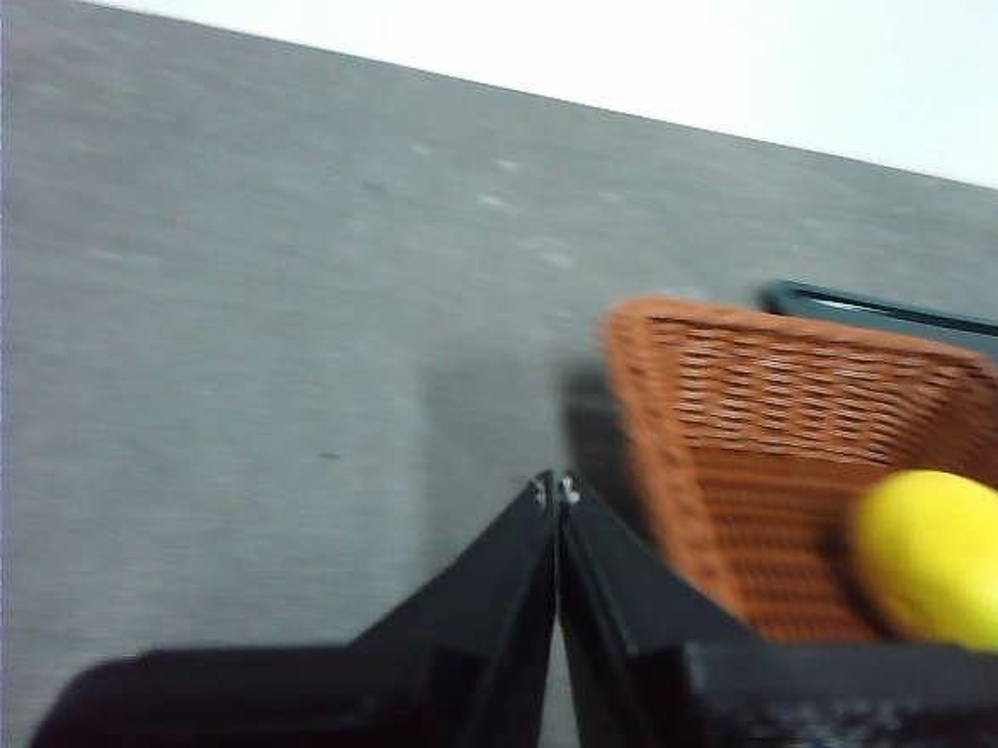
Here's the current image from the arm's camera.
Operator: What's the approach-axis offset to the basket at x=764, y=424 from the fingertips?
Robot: 19.1 cm.
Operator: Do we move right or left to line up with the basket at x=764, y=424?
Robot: Right.
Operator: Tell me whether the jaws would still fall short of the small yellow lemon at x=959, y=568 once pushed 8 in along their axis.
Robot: No.
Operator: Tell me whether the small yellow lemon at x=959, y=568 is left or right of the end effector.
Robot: Right.
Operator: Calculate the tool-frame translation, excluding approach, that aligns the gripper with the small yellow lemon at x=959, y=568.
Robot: 12.4 cm right, 7.7 cm down.
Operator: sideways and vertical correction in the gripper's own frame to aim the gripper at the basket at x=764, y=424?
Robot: 9.1 cm right, 8.1 cm down.
